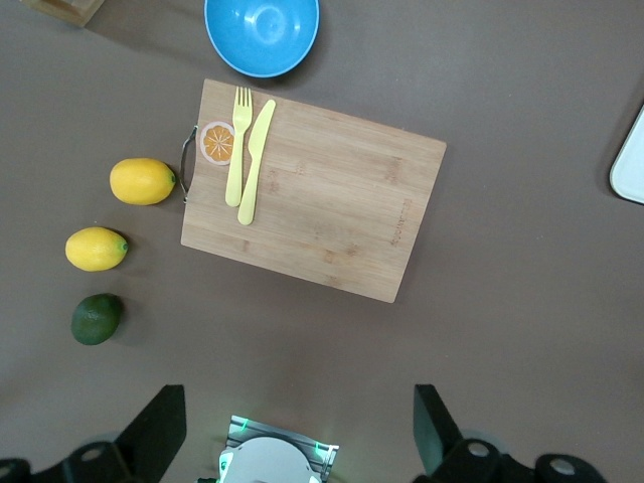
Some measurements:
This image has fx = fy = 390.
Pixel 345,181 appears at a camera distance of 53.1 cm.
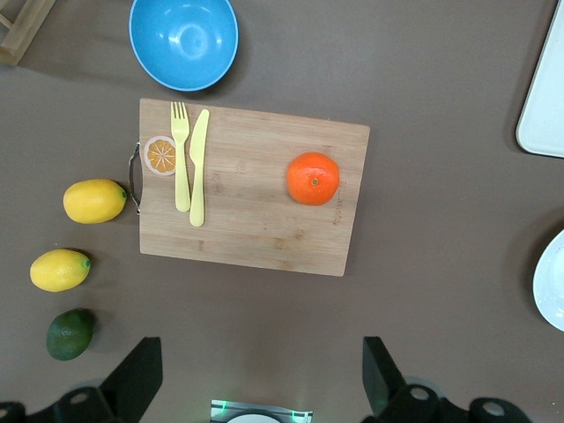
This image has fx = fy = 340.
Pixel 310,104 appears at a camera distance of 49.2 cm.
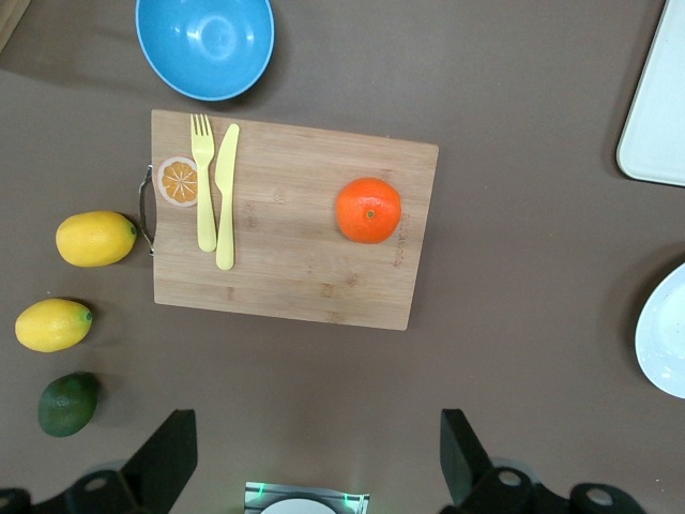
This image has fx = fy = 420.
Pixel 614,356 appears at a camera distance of 58.0 cm.
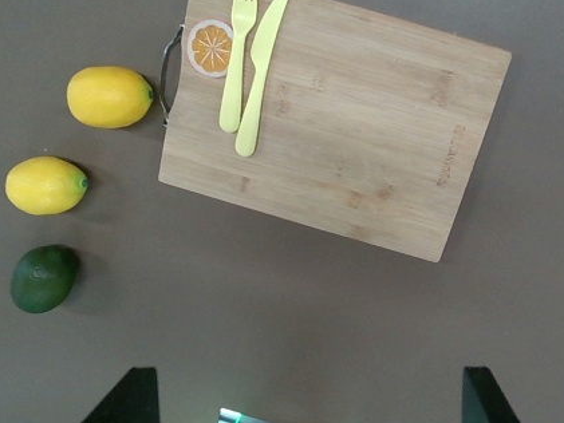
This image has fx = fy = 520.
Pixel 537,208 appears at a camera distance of 53.7 cm.
